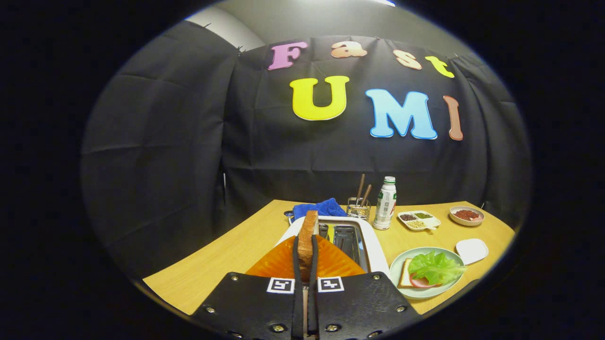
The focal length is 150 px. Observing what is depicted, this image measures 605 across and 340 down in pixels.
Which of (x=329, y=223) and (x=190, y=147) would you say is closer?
(x=329, y=223)

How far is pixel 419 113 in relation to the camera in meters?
0.544

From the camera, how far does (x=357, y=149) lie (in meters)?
0.660

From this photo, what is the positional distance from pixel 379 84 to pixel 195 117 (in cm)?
96.8

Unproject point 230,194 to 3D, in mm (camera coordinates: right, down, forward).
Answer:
(-465, 130, 866)

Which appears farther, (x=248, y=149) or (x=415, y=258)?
(x=248, y=149)

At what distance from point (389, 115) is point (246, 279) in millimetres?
783

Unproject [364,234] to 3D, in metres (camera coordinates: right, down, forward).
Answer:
(0.076, 0.088, 0.180)

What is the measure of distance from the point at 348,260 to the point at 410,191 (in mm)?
720

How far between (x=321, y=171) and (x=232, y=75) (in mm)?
962

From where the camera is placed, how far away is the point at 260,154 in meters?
0.771

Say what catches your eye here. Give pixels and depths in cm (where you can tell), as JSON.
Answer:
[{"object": "orange mat", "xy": [278, 264], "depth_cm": 8.8}, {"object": "wooden table", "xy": [227, 255], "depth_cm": 31.4}, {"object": "pale green plate", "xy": [395, 267], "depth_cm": 24.5}, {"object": "white toaster", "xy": [373, 245], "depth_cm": 15.4}, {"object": "white dish", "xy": [471, 250]}, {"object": "leafy greens", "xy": [435, 267]}]

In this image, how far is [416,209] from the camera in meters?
0.586

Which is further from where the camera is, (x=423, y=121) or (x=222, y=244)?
(x=423, y=121)

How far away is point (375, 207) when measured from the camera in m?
0.664

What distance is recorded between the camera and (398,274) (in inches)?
8.75

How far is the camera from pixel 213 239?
77.1cm

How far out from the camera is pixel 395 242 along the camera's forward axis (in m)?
0.377
